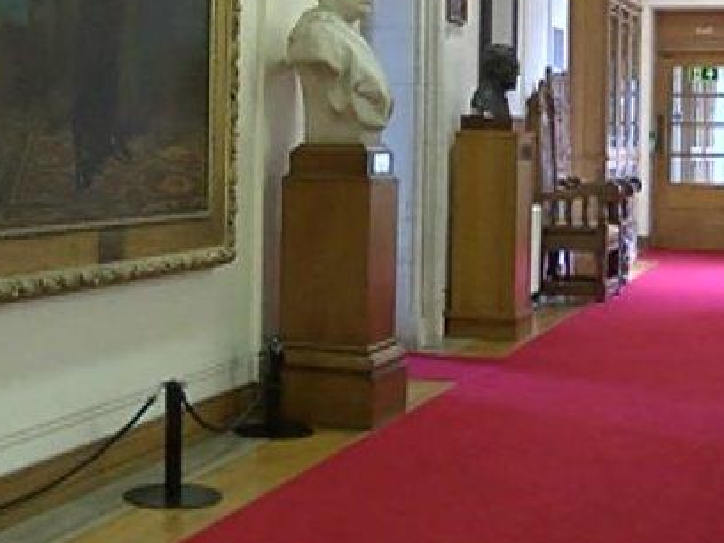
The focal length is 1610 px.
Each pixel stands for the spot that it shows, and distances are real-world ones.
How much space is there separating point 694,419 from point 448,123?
9.74 ft

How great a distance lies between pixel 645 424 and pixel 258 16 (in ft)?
7.84

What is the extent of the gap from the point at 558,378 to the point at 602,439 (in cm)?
161

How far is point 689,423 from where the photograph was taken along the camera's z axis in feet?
23.2

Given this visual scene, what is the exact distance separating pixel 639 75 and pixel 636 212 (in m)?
1.50

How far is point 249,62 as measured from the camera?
6.58 metres

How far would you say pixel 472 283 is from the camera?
975 cm

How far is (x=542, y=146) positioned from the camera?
1174 centimetres

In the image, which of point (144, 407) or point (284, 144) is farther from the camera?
point (284, 144)

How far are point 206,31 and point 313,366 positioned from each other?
150 cm

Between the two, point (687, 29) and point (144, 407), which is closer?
point (144, 407)

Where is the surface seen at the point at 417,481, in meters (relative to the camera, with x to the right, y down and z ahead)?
(0.20, 0.74, 5.72)

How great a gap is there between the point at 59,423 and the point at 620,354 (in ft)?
15.5

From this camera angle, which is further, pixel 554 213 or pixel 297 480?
pixel 554 213

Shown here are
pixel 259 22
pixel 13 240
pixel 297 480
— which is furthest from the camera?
pixel 259 22

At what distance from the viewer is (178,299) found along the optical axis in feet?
19.9

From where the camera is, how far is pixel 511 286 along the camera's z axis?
964 cm

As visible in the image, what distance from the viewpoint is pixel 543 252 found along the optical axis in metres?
12.3

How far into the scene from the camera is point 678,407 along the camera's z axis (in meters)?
7.47

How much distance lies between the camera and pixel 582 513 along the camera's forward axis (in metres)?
5.30

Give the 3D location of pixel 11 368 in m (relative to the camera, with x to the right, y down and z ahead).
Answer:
(-1.07, 0.29, 4.87)

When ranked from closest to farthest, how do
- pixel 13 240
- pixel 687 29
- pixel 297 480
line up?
pixel 13 240 < pixel 297 480 < pixel 687 29

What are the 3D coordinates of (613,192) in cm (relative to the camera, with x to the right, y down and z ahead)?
(186, -59, 1208)
